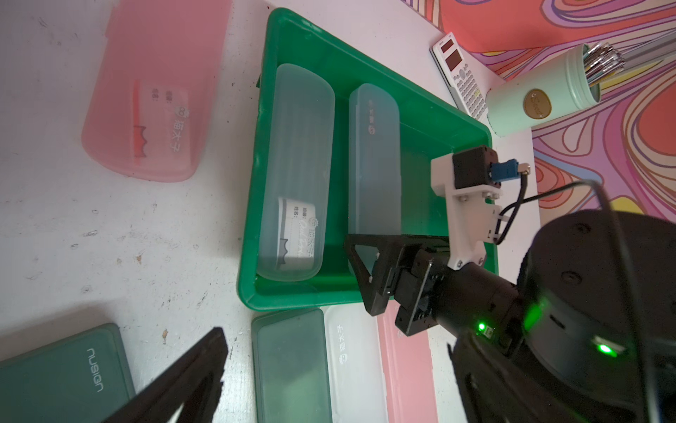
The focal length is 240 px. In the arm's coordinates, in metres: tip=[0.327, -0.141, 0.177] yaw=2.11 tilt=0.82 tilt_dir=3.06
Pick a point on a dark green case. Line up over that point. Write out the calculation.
Dark green case: pixel (62, 373)
Where the gripper would land: (268, 299)
Gap right in the picture ≈ -0.115 m
Gap up in the picture ≈ -0.036 m
Picture right, in the arm's axes = (cos(yaw), sin(yaw)) = (cos(2.11), sin(2.11)) = (-0.513, 0.858)
Picture up, in the arm's axes = (-sin(yaw), cos(yaw)) = (-0.858, -0.513)
Move = gap right × picture right + gap up × picture up = -0.115 × (-0.513, 0.858) + (-0.036) × (-0.858, -0.513) = (0.090, -0.080) m
New position = tip + move = (0.327, -0.141) + (0.090, -0.080) = (0.417, -0.221) m
Distance to move = √(0.090² + (-0.080)²) = 0.120 m
Lined up already (within 0.02 m)? 0.120 ≥ 0.02, so no
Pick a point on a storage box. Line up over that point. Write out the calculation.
Storage box: pixel (421, 121)
Where the gripper would land: (268, 299)
Gap right in the picture ≈ 0.232 m
Gap up in the picture ≈ 0.219 m
Picture right, in the arm's axes = (cos(yaw), sin(yaw)) = (cos(2.11), sin(2.11)) = (-0.513, 0.858)
Picture up, in the arm's axes = (-sin(yaw), cos(yaw)) = (-0.858, -0.513)
Move = gap right × picture right + gap up × picture up = 0.232 × (-0.513, 0.858) + 0.219 × (-0.858, -0.513) = (-0.307, 0.087) m
New position = tip + move = (0.327, -0.141) + (-0.307, 0.087) = (0.020, -0.054) m
Distance to move = √((-0.307)² + 0.087²) = 0.319 m
Lined up already (within 0.02 m)? 0.319 ≥ 0.02, so no
